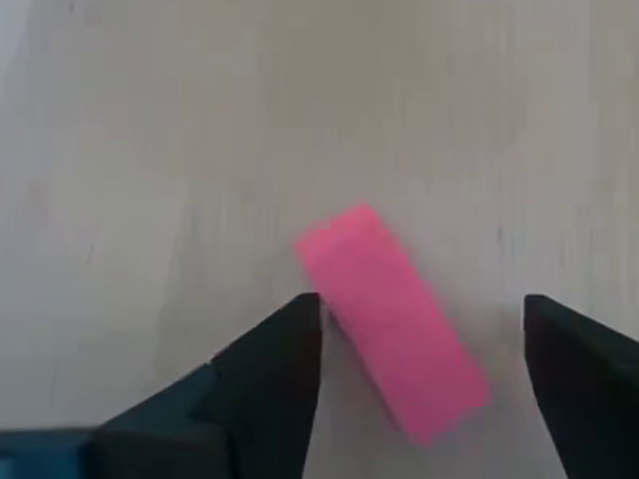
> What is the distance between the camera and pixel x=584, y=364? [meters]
Somewhere near 0.078m.
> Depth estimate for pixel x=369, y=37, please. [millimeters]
It's about 134mm away.
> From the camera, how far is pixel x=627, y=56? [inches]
Roughly 5.1in.
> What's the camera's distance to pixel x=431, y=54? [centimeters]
Somewhere near 13.2cm.
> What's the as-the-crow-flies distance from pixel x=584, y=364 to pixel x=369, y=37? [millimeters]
Straight line: 97mm.
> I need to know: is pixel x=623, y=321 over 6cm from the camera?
Yes.
